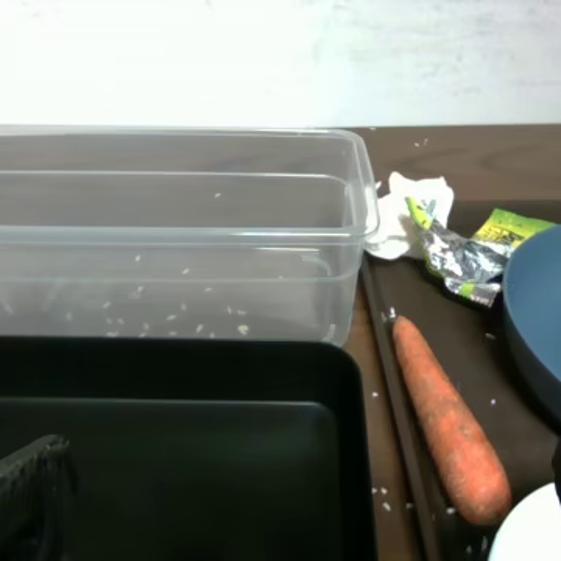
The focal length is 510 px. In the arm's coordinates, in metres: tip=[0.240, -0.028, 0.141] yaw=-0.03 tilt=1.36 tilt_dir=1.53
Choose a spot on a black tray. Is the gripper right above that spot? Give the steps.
Black tray: pixel (212, 427)
Spot straight below the gripper: below the picture
Gap right in the picture: about -0.049 m
Gap up in the picture: about 0.111 m
Picture right, in the arm's axes = (cos(yaw), sin(yaw)) = (cos(-0.03), sin(-0.03)) = (1.000, -0.030)
Picture up, in the arm's axes = (-sin(yaw), cos(yaw)) = (0.030, 1.000)
Move = gap right * picture right + gap up * picture up = -0.049 * (1.000, -0.030) + 0.111 * (0.030, 1.000) = (-0.046, 0.112) m
Goal = tip + move = (0.240, -0.028) + (-0.046, 0.112) = (0.194, 0.084) m
Length of the move = sqrt((-0.046)^2 + 0.112^2) = 0.121 m
Lined up (within 0.02 m)? 0.121 >= 0.02, so no
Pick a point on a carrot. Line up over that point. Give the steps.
Carrot: pixel (472, 472)
Spot straight below the gripper: below the picture
Gap right in the picture: about 0.076 m
Gap up in the picture: about 0.072 m
Picture right, in the arm's axes = (cos(yaw), sin(yaw)) = (cos(-0.03), sin(-0.03)) = (1.000, -0.030)
Picture up, in the arm's axes = (-sin(yaw), cos(yaw)) = (0.030, 1.000)
Move = gap right * picture right + gap up * picture up = 0.076 * (1.000, -0.030) + 0.072 * (0.030, 1.000) = (0.078, 0.070) m
Goal = tip + move = (0.240, -0.028) + (0.078, 0.070) = (0.318, 0.042) m
Length of the move = sqrt(0.078^2 + 0.070^2) = 0.105 m
Lined up before the move (within 0.02 m)? 0.105 >= 0.02, so no
